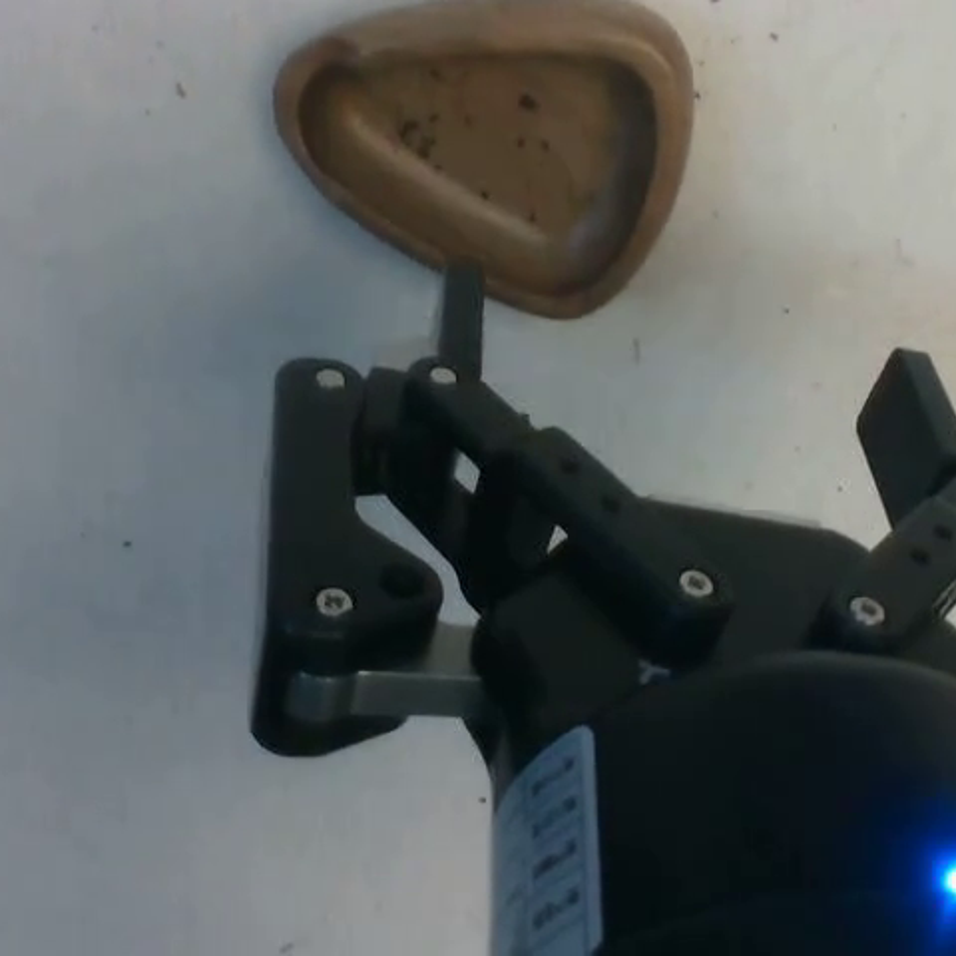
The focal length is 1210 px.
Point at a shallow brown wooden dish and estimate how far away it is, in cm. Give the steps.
Position in the image: (488, 150)
Endpoints: (295, 159), (686, 159)
Size in pixels = 686 - 295 = 391 px
True size: about 9.6 cm
Depth = focal length * true size / size in pixels = 1210 * 9.6 / 391 = 29.7 cm
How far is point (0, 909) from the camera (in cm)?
51.7
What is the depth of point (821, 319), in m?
0.324
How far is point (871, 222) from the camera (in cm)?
30.7
